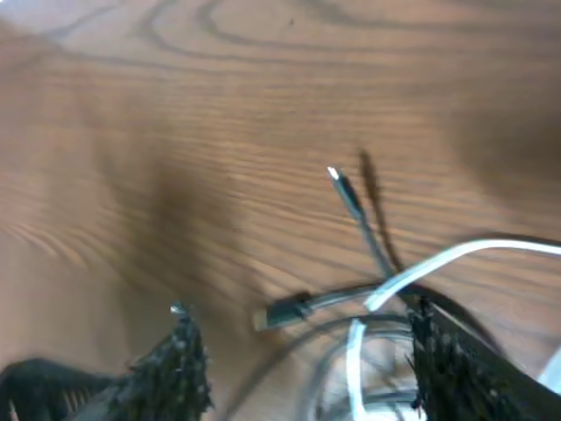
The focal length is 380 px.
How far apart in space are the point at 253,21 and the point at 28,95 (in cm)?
38.2

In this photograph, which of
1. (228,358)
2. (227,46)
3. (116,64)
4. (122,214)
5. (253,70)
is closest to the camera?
(228,358)

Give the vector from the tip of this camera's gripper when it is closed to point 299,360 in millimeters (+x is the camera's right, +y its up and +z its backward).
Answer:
(8, -60, -142)

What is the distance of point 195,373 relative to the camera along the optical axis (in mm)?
93

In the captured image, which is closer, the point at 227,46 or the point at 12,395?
the point at 12,395

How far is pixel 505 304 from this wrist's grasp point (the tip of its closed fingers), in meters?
0.135

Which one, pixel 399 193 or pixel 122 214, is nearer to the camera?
pixel 399 193

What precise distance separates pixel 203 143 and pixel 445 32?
193 mm

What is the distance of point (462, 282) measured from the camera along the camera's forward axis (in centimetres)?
19.1

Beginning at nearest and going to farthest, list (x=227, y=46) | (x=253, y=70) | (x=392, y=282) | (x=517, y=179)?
(x=517, y=179) < (x=392, y=282) < (x=253, y=70) < (x=227, y=46)

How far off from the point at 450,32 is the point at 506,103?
0.055 m

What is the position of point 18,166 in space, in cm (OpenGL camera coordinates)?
(-34.0, 5.7, -50.5)

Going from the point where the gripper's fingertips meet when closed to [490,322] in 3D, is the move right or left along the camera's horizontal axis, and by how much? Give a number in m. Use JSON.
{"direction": "right", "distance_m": 0.099}

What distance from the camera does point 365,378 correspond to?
0.212 m

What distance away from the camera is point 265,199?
0.269 metres

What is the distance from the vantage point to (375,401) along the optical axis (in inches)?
8.16

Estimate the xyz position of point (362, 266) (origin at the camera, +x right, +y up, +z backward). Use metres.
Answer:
(0.049, -0.033, -0.222)

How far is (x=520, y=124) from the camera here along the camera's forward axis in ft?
0.607

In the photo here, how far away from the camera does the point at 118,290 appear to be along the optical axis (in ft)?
1.144

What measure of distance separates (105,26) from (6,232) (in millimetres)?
288

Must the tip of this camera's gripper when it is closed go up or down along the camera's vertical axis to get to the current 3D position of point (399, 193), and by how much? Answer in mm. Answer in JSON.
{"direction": "up", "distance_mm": 44}

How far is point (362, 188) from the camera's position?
229mm

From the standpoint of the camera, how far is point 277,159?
268 millimetres

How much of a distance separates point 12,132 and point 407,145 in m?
0.543

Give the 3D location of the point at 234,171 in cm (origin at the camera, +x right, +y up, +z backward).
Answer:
(-3.5, 3.0, -29.0)

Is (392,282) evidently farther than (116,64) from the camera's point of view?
No

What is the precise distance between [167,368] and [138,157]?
31.6cm
